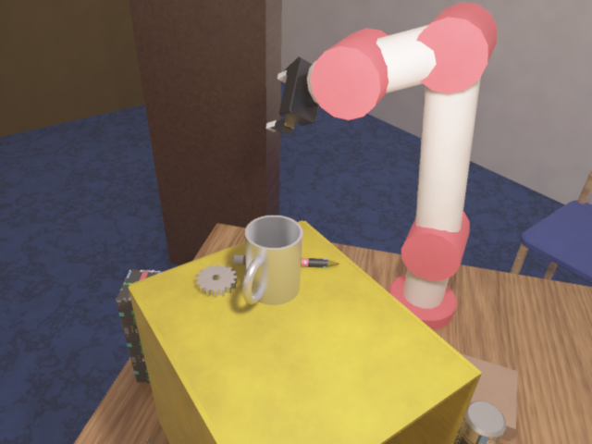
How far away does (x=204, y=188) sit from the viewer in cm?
189.2

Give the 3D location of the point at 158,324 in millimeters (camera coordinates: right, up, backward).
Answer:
(-154, -115, -543)

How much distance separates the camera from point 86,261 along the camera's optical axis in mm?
2176

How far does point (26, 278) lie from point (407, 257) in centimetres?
182.4

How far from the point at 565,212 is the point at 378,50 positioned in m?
1.442

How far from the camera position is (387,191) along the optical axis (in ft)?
8.994

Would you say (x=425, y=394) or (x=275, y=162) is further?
(x=275, y=162)

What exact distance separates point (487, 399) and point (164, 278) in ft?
1.770

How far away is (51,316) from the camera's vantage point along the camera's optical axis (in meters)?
1.900

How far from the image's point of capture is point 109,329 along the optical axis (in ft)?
6.087

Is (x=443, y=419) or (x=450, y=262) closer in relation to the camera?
(x=443, y=419)

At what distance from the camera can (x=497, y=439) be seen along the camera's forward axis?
24.46 inches

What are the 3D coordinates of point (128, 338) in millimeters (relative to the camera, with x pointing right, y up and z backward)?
(-261, -180, -750)

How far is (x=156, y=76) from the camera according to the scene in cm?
166.8

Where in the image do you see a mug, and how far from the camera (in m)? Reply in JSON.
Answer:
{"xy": [272, 263], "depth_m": 0.535}

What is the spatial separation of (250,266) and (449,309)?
54.9 cm

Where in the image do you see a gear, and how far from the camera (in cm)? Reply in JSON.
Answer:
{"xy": [215, 280], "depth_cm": 59.0}

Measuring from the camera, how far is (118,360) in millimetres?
1741

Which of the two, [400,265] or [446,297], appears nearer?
[446,297]
